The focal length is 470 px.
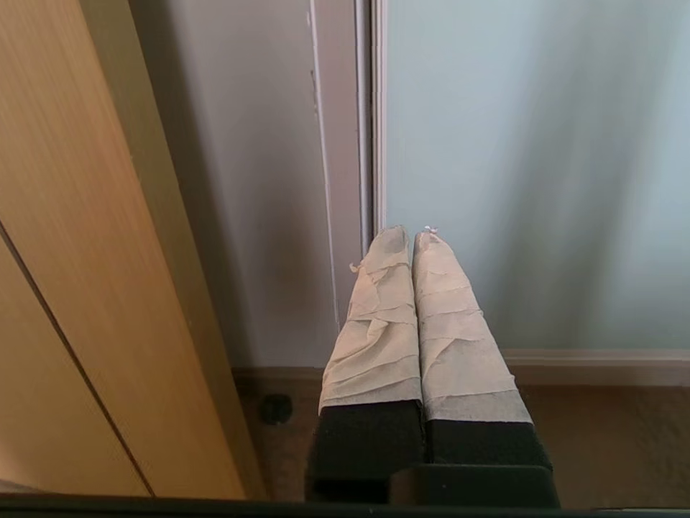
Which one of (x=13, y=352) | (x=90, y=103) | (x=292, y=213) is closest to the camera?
(x=90, y=103)

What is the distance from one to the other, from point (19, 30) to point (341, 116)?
38.2 centimetres

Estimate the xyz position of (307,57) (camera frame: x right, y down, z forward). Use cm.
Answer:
(-4.4, -24.2, 56.7)

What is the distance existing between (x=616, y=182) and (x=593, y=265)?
15.0 cm

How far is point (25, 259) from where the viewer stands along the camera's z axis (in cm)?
40.8

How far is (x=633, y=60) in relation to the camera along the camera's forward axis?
57.7 cm

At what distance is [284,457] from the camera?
32.14 inches

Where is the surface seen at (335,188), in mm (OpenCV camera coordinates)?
(-13, -100, 669)

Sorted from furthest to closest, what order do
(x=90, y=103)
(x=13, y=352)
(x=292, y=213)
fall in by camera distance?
1. (x=292, y=213)
2. (x=13, y=352)
3. (x=90, y=103)

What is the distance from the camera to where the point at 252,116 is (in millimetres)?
610

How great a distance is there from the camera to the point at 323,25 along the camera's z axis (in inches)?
21.46

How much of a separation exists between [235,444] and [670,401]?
32.13 inches

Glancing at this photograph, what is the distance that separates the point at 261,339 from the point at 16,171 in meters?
0.543

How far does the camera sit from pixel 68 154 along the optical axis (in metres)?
0.322

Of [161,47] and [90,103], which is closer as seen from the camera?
[90,103]

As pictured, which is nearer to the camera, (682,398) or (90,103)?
(90,103)

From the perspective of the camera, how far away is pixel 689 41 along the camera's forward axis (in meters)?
0.561

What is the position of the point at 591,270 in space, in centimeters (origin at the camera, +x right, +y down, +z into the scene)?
(41.0, 1.8, 76.5)

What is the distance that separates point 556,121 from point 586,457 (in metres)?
0.564

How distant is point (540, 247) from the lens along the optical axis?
2.444 feet

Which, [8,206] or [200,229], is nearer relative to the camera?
[8,206]

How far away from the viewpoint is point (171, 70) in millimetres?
581

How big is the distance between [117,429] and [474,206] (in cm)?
56.6
